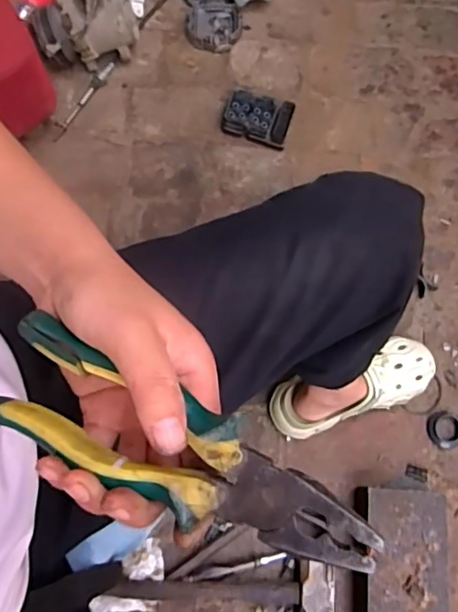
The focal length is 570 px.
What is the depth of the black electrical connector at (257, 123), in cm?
101.6
